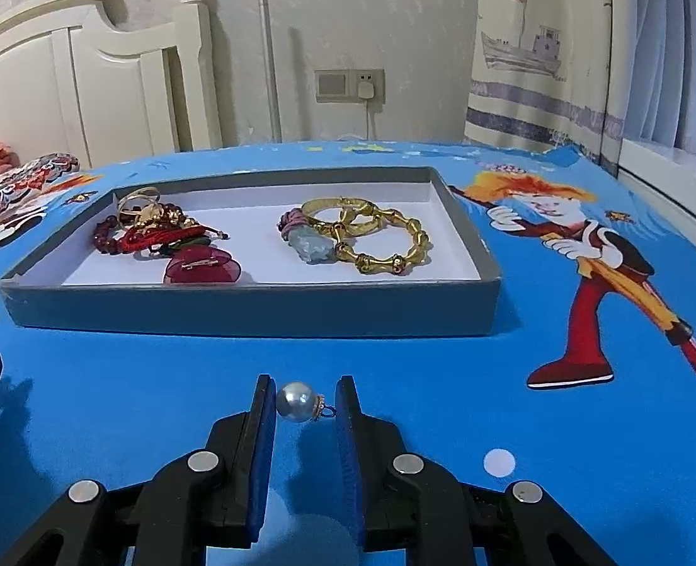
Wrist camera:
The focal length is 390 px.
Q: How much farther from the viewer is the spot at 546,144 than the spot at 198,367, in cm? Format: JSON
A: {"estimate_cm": 45.2}
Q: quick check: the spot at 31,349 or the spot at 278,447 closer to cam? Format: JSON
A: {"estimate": "spot at 278,447"}
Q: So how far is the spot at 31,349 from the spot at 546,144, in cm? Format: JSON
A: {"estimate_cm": 77.0}
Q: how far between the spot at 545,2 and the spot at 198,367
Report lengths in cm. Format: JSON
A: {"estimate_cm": 76.3}
